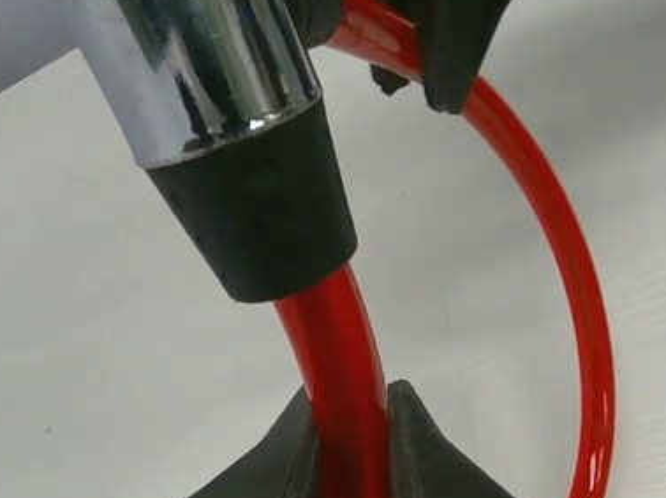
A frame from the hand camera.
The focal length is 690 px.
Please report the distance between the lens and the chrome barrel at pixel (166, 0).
About 3.0 inches.

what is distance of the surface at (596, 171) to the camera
About 13.8 inches.

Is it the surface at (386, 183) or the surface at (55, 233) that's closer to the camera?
The surface at (386, 183).

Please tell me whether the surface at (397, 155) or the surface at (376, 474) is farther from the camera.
The surface at (397, 155).

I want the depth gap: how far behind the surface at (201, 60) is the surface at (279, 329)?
About 13.0 inches.

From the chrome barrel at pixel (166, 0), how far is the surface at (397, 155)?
About 13.6 inches.

